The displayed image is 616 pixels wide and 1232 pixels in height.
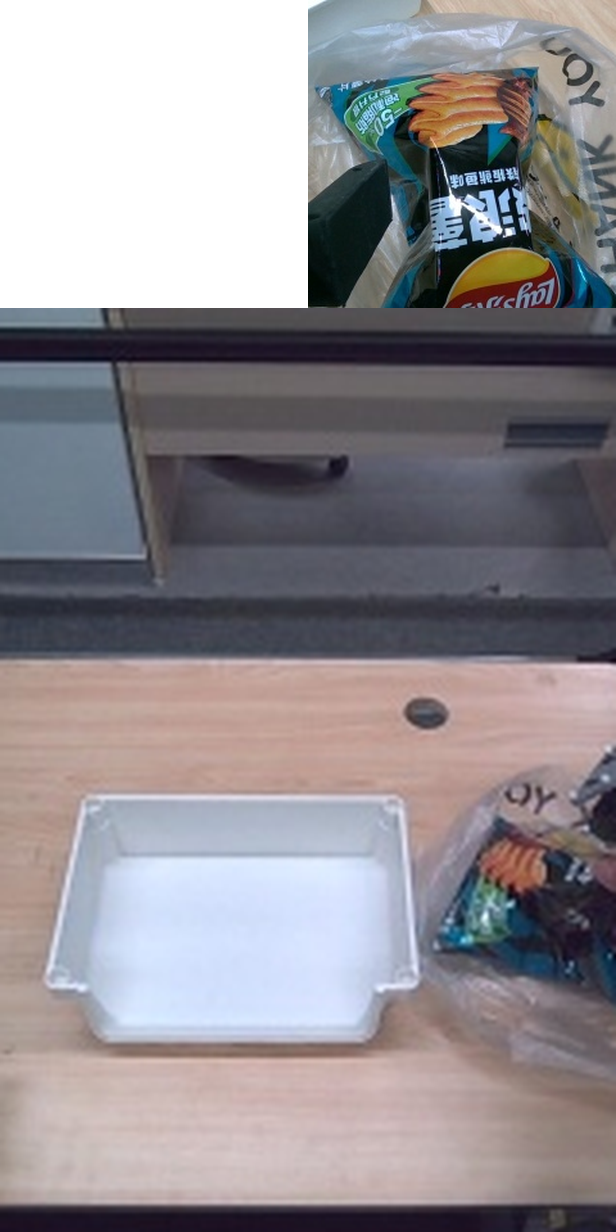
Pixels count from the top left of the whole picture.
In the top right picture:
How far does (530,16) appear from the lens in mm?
274

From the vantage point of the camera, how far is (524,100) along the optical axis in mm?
179

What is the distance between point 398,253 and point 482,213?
116 mm

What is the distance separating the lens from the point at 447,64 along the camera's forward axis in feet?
0.61

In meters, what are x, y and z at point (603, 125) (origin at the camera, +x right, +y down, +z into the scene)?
(0.111, -0.023, 0.210)

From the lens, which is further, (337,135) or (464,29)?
(337,135)

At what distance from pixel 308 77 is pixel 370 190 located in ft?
0.44

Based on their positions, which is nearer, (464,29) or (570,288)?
(570,288)

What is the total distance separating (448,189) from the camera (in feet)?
0.42

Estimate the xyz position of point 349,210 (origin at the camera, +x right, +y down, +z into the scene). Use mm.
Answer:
(-29, 14, 74)

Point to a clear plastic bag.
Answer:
(597, 104)

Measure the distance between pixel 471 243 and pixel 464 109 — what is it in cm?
7.0

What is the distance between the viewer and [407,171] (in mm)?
175

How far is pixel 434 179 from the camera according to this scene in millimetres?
132

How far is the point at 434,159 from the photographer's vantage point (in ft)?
0.44

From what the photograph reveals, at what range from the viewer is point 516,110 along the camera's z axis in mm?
165

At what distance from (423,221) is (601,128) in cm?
15.1
